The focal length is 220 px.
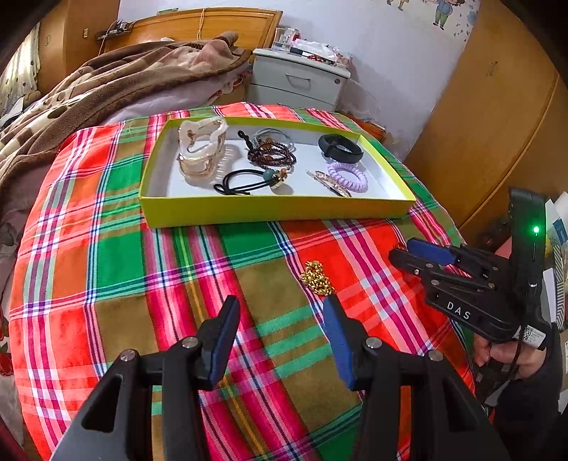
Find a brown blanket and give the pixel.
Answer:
(106, 82)

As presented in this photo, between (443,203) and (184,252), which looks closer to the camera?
(184,252)

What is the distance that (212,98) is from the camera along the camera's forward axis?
2.008 ft

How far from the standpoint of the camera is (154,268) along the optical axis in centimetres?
14.0

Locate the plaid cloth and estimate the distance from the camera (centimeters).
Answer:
(106,266), 12.8 centimeters

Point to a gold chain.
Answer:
[316, 277]

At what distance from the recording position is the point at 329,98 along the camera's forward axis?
2.425 ft

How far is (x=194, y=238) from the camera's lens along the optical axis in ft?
0.53

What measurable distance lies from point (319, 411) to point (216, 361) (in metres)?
0.09

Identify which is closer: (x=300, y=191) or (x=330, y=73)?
(x=300, y=191)

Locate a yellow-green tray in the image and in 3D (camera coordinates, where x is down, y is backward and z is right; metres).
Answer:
(277,212), at (-0.026, -0.177, -0.003)

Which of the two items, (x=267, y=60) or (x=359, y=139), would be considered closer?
(x=359, y=139)

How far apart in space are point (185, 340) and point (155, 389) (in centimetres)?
6.4

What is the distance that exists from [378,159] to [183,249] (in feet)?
0.88

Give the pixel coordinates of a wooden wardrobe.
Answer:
[489,106]

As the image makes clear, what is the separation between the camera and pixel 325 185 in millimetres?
234

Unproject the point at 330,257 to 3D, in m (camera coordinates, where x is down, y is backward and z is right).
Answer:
(0.012, -0.180, 0.042)

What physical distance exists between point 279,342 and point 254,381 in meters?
0.03

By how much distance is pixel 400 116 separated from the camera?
1048mm

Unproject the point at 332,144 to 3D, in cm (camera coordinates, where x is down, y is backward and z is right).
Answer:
(-13.7, -27.2, 7.1)

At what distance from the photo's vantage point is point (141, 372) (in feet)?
0.20

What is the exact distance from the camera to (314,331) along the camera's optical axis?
14.2cm
